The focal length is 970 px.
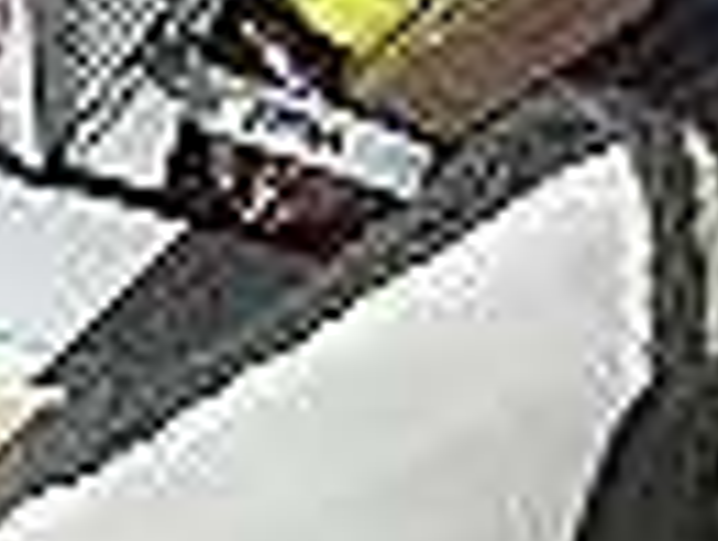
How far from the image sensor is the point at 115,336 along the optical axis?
2052 mm

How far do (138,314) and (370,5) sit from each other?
4.182 feet

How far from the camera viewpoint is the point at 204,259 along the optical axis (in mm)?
1829

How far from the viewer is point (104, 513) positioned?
36.5cm

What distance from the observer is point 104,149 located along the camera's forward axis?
1.521m

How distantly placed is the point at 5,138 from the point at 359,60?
0.336 metres

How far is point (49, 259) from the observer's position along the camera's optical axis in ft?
5.735

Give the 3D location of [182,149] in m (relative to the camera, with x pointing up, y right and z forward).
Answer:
(0.116, -0.168, 0.949)

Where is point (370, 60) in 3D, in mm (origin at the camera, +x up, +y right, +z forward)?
(203, 13, 950)

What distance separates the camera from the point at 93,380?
82.52 inches

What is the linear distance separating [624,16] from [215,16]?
38.3cm

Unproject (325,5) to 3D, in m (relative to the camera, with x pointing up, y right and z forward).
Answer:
(0.230, -0.027, 0.855)

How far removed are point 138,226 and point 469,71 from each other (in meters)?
0.934

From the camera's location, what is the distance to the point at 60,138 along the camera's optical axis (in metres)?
0.892

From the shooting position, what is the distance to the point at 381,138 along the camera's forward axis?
3.290ft

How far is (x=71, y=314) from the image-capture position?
1.920m
